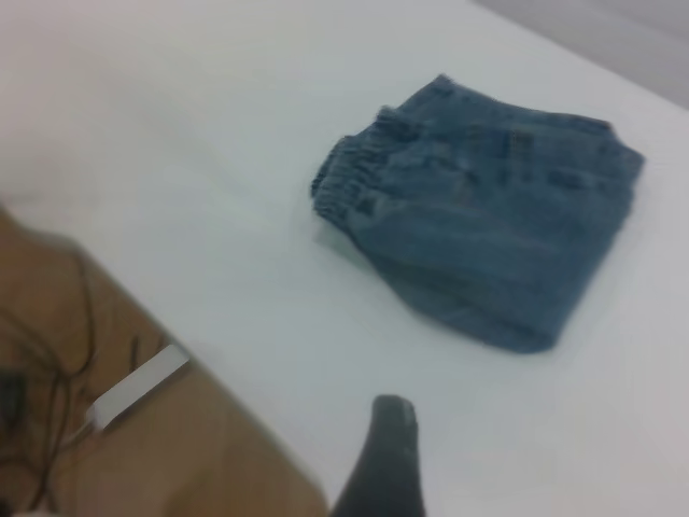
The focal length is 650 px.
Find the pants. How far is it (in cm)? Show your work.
Location: (484, 226)
Opposite edges: (362, 131), (597, 265)
Apparent size = sqrt((597 - 362)^2 + (265 - 131)^2) = 271 px
True size ≈ 25.4 cm
Depth = focal length * true size / apparent size = 650 * 25.4 / 271 = 60.9 cm
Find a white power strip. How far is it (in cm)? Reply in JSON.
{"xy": [135, 388], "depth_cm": 52.6}
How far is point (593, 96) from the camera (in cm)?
74.6
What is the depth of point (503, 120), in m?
0.691
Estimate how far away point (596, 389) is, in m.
0.525
